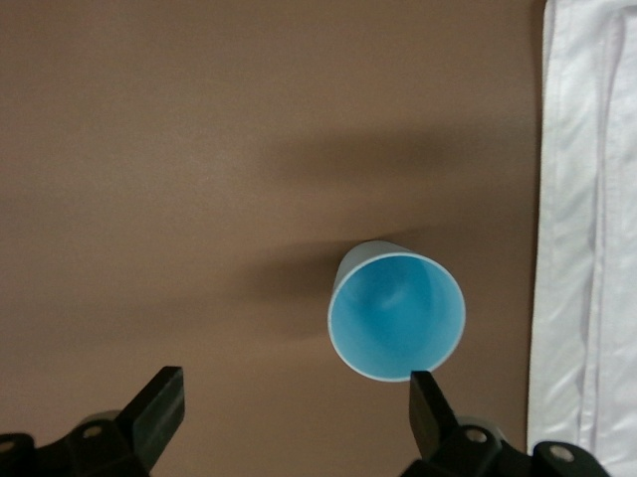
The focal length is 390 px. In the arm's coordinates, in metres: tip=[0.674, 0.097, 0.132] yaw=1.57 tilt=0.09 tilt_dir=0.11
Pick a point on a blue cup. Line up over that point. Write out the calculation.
Blue cup: pixel (396, 305)
Going straight down, the gripper lands at: (306, 293)
Offset right in the image ~ 0.068 m
Offset up in the image ~ -0.008 m
Image right, in the arm's axes = (cos(yaw), sin(yaw)) = (cos(1.57), sin(1.57)) = (0.001, 1.000)
Image up, in the arm's axes = (-sin(yaw), cos(yaw)) = (-1.000, 0.001)
Move = offset right * image right + offset up * image up = 0.068 * (0.001, 1.000) + (-0.008) * (-1.000, 0.001) = (0.008, 0.068) m
Goal = tip + move = (0.674, 0.097) + (0.008, 0.068) = (0.682, 0.165) m
Length of the move = sqrt(0.008**2 + 0.068**2) = 0.068 m
Lined up to begin with (within 0.02 m)? 0.068 >= 0.02, so no
